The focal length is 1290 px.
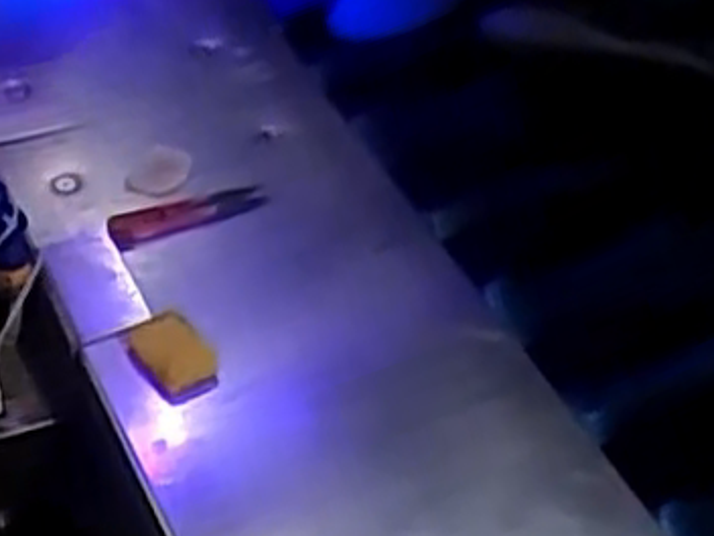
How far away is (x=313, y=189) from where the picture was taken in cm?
84.0

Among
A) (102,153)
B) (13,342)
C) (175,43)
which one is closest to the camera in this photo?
(13,342)

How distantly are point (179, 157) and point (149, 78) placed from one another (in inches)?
4.91

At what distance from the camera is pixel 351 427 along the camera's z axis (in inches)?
28.71

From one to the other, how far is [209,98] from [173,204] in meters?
0.125

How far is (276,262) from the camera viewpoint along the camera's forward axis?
812 millimetres

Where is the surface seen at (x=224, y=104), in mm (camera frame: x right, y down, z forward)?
(-94, -114, 907)

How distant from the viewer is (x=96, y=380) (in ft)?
2.345

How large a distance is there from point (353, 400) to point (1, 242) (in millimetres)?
223

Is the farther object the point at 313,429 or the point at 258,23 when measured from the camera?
the point at 258,23

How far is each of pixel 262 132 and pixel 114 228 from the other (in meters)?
0.142

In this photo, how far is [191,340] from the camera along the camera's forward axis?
708 mm

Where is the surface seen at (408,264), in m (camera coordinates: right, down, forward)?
(0.033, -0.002, 0.838)

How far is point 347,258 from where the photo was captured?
0.828m

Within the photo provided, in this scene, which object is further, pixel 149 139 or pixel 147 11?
pixel 147 11

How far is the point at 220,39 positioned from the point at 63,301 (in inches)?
11.36

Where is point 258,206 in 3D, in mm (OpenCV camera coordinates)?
(-63, -39, 823)

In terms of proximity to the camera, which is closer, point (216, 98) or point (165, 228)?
point (165, 228)

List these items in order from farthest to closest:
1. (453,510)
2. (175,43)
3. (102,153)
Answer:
(175,43) > (102,153) > (453,510)

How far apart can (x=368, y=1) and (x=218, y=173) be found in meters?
0.294

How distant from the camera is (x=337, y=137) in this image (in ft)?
2.880

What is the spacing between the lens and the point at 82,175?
83.5 cm

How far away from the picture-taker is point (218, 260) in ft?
2.612
